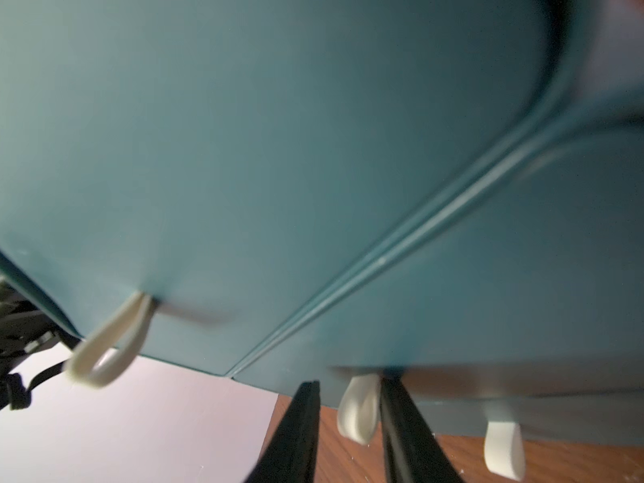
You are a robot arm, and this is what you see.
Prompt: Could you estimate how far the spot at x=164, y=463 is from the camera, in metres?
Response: Approximately 0.534 metres.

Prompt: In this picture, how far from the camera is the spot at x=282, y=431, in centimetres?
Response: 6.9 centimetres.

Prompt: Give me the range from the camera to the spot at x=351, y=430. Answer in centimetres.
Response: The depth is 8.7 centimetres.

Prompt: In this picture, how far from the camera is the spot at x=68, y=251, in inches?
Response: 2.5 inches, roughly.

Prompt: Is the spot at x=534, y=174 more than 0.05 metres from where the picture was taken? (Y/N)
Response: N.

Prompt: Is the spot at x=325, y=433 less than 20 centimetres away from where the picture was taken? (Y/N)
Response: N.

